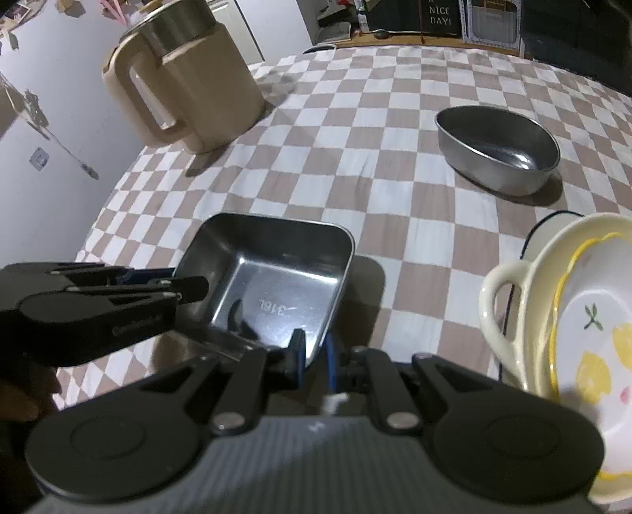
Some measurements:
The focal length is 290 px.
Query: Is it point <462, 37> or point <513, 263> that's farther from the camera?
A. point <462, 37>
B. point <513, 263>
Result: A. point <462, 37>
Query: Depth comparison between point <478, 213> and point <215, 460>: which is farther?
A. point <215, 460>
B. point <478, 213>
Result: B. point <478, 213>
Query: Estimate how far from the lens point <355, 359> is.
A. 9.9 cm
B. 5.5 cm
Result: A. 9.9 cm
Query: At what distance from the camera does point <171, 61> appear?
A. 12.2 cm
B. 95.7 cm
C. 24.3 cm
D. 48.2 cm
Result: C. 24.3 cm
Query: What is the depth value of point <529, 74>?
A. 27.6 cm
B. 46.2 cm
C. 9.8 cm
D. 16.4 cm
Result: A. 27.6 cm
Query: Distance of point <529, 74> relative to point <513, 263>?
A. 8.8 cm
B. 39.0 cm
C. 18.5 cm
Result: B. 39.0 cm
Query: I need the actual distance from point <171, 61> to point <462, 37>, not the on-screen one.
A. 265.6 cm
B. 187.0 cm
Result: B. 187.0 cm
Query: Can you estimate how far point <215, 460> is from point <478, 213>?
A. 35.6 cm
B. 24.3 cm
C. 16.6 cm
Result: B. 24.3 cm
